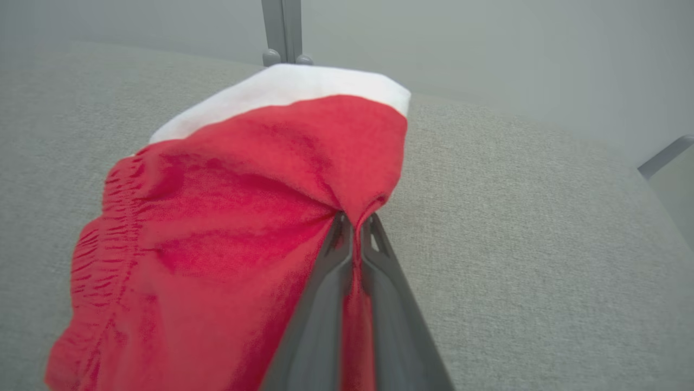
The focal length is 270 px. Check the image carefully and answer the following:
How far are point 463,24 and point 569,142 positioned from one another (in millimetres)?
315

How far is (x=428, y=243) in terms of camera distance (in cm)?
19.2

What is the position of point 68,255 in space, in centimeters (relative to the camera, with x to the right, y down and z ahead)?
(-17.3, 3.8, 15.8)

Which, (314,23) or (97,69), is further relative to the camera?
(314,23)

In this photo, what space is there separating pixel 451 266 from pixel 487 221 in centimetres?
5.5

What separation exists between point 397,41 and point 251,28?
0.299 meters

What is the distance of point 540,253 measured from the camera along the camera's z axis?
0.200 metres

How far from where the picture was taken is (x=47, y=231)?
0.165 metres

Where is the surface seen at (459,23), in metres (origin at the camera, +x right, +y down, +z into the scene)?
(0.207, -0.312, 0.482)

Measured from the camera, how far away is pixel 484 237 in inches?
7.93

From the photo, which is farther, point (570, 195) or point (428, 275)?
point (570, 195)

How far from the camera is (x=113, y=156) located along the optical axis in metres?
0.203

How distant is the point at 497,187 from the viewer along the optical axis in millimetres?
234

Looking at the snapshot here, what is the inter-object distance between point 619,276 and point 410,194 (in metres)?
0.173

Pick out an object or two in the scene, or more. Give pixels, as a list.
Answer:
- red cloth [227,216]

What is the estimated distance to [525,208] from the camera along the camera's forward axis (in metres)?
0.223

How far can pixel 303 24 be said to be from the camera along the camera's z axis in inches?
20.59

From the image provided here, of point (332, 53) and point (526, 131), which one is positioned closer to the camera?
point (526, 131)
